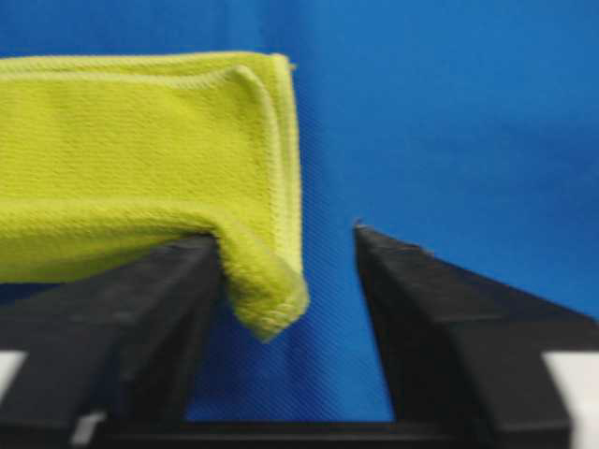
Between the towel near (139, 149) and the spot at pixel (335, 114), the distance is 0.060 m.
Between the spot at pixel (30, 247) and the spot at pixel (72, 131), the distance is 0.036 m.
Between the spot at pixel (91, 127) and the spot at pixel (21, 184), the distance is 0.024 m.
Between the spot at pixel (593, 146) and the spot at pixel (482, 339), the distance is 0.141 m.
The camera sees the spot at pixel (21, 184) at a depth of 0.158 m.
In this photo, of the spot at pixel (91, 127) and the spot at pixel (593, 146), the one closer to the camera is the spot at pixel (91, 127).
Out of the spot at pixel (335, 114) and the spot at pixel (30, 247), closest to the camera is the spot at pixel (30, 247).
Along the camera's viewing axis, the towel near (139, 149) is 0.163 m out.
